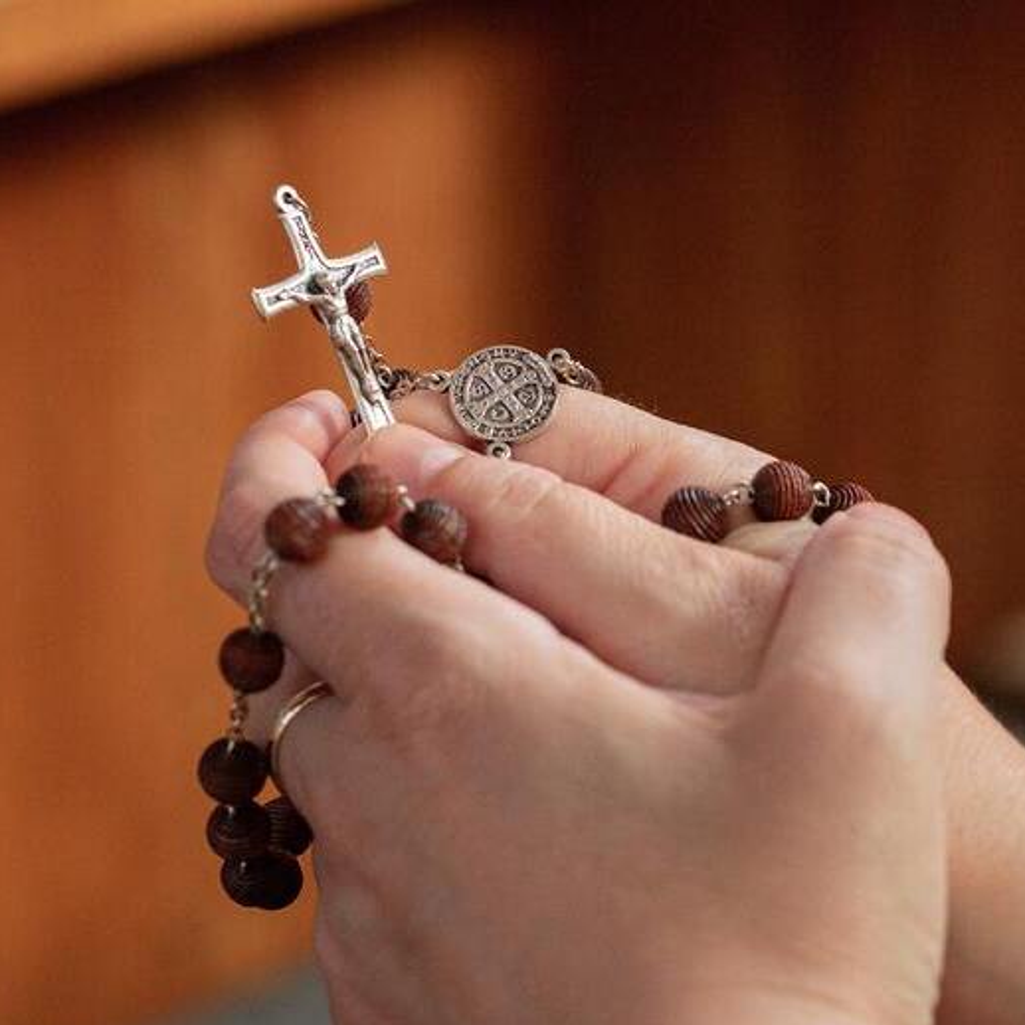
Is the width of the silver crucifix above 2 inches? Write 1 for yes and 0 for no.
0
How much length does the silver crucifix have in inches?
1.5
